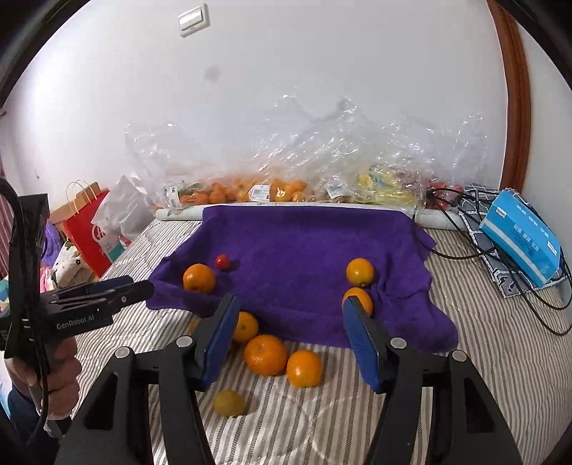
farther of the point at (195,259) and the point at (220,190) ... point at (220,190)
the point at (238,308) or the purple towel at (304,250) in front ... point at (238,308)
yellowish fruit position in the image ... (228,402)
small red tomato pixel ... (222,261)
